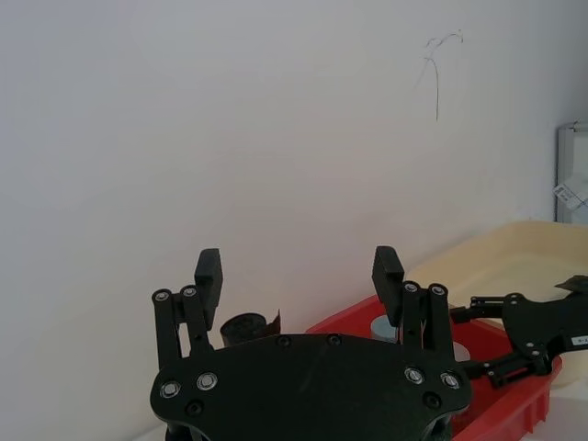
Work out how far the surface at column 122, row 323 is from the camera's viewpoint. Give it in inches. 17.5 inches
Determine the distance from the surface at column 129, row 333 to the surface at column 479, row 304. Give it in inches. 16.2 inches
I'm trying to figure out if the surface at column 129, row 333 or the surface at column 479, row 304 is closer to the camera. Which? the surface at column 479, row 304
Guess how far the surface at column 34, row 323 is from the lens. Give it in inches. 15.8 inches
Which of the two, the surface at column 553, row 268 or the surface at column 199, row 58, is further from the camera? the surface at column 553, row 268
